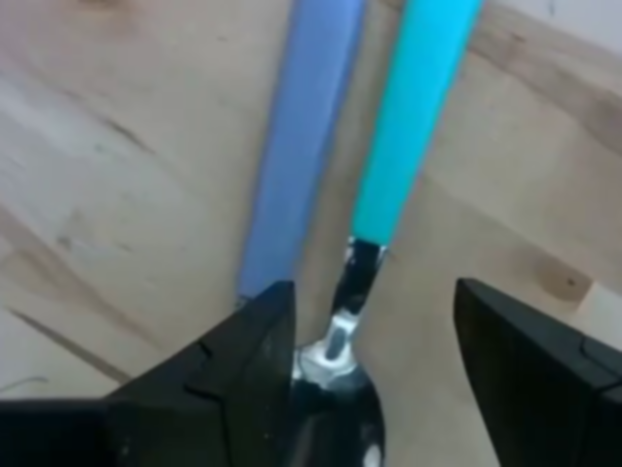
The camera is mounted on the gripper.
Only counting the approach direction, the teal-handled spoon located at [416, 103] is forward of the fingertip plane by 24 millimeters.
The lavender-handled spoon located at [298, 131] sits 119 millimeters from the camera.
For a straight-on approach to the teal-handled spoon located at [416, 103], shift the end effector 7 millimeters to the right and 45 millimeters up.
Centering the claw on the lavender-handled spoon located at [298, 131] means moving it 23 millimeters to the left and 37 millimeters up.
